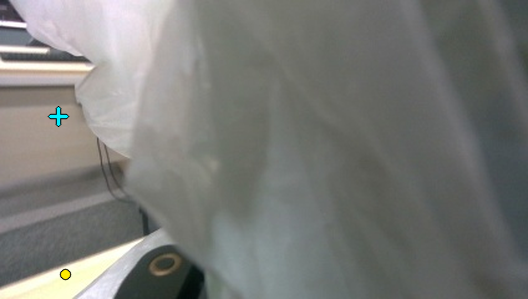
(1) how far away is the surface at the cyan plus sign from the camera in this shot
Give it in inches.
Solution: Roughly 48.9 inches.
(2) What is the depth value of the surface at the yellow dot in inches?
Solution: Roughly 16.3 inches.
